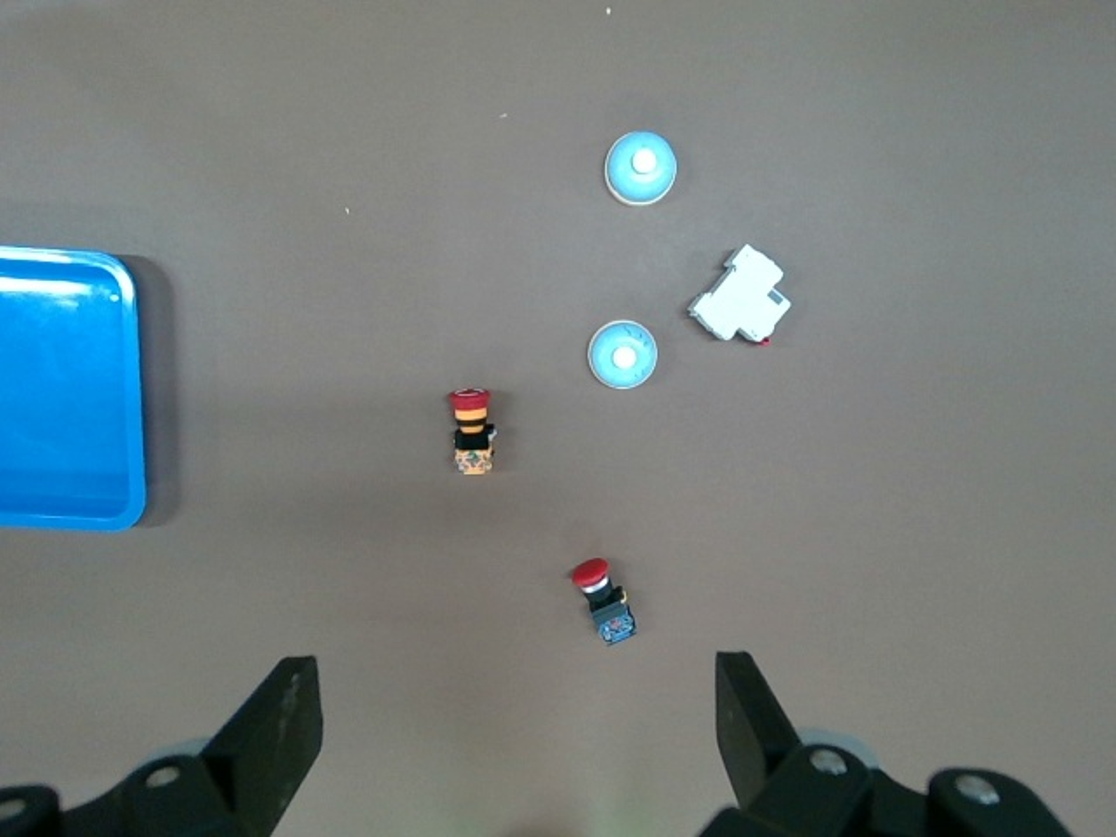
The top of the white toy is 3.4 centimeters above the work surface.
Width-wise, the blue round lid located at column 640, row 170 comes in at 6.1 centimeters.
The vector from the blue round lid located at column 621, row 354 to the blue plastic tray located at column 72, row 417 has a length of 53.8 centimeters.
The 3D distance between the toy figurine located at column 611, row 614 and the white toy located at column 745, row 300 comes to 31.9 centimeters.
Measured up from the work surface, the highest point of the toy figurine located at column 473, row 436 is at 3.1 centimeters.
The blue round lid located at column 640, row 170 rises 3.4 centimeters from the work surface.
